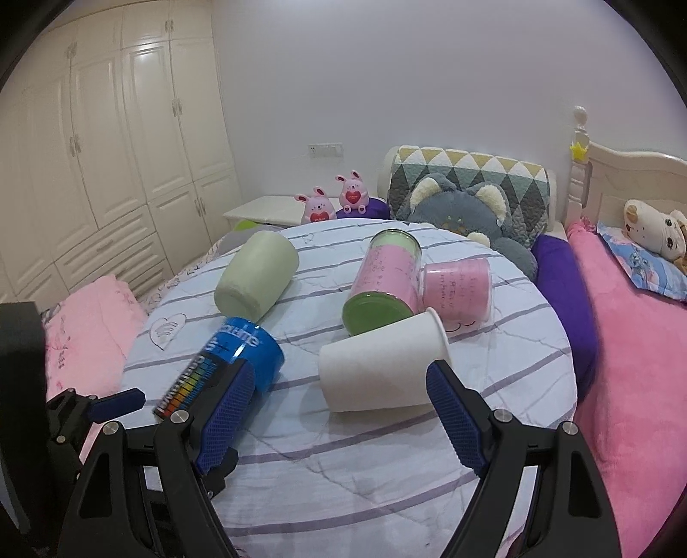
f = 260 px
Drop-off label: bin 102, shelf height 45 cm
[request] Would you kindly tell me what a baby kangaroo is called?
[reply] A joey
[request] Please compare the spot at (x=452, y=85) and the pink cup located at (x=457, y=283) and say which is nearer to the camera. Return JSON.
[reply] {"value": "pink cup located at (x=457, y=283)"}
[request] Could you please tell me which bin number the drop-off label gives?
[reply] Bin 102
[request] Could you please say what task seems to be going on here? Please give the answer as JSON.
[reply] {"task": "A gripper or robot appears to be handling or arranging several cups on a round surface."}
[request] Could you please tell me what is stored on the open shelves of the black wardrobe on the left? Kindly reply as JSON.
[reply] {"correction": "The wardrobe on the left is white or cream rather than black, and its doors and drawers are closed, so no open shelves can be seen."}
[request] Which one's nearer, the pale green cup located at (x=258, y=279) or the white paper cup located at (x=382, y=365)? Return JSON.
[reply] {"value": "white paper cup"}
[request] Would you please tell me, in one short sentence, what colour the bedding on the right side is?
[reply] The bedding on the right is pink.
